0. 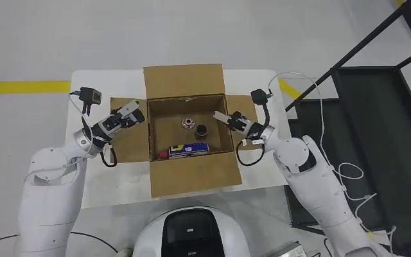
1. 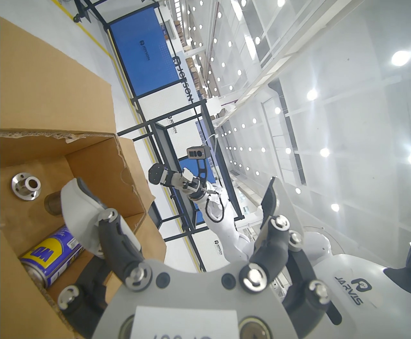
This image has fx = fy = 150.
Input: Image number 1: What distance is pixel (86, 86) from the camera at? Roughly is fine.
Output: 0.3 m
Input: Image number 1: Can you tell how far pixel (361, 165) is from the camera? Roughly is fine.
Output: 3.4 m
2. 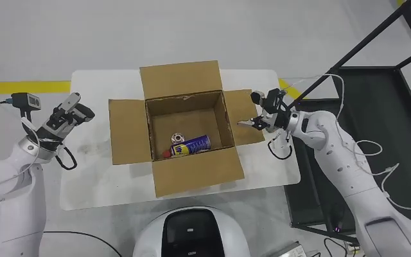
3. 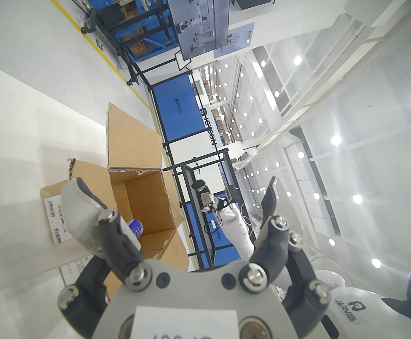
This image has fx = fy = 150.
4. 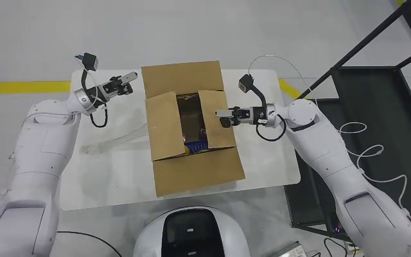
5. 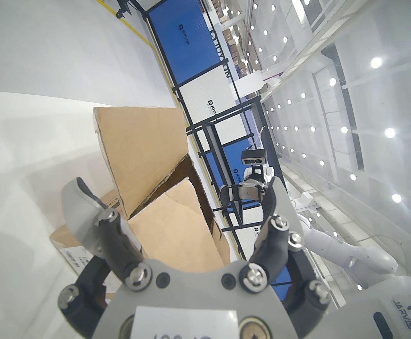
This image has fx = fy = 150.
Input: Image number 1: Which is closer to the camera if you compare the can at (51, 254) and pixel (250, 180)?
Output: the can at (51, 254)
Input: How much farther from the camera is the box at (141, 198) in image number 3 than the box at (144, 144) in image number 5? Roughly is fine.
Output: 0.4 m
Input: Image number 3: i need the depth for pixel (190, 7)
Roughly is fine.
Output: 1.9 m
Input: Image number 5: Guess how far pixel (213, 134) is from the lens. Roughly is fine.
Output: 1.2 m
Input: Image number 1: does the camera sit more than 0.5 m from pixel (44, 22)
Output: yes
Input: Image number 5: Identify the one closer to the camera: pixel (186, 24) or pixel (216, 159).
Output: pixel (216, 159)
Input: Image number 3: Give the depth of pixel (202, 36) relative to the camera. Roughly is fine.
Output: 2.3 m
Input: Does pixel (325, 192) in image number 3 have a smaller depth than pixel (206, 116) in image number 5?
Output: no
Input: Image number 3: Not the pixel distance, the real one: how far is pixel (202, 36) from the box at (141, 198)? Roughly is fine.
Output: 2.9 m
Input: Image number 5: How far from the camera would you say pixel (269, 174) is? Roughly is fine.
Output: 0.5 m
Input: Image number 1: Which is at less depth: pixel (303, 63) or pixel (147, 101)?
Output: pixel (147, 101)
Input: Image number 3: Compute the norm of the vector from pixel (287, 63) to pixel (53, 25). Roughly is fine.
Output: 5.2 m
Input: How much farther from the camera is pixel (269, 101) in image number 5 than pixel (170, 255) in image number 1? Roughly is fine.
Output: 3.7 m
